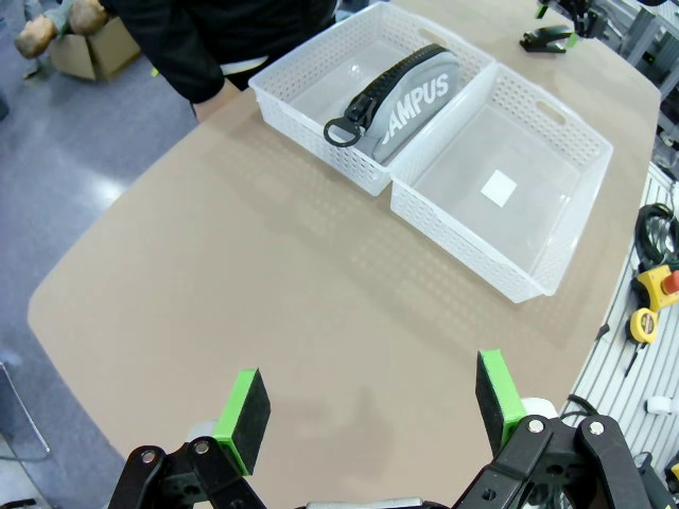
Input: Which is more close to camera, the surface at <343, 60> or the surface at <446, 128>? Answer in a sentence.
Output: Between the surface at <343, 60> and the surface at <446, 128>, the lens is nearest to the surface at <446, 128>.
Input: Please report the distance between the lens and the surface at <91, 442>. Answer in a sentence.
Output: The estimated depth of the surface at <91, 442> from the camera is 109 centimetres.
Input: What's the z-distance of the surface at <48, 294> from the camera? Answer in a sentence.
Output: From the lens, the surface at <48, 294> is about 39 centimetres away.
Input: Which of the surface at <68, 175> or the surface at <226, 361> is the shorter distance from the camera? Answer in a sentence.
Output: When the surface at <68, 175> and the surface at <226, 361> are compared by distance to the camera, the closer is the surface at <226, 361>.
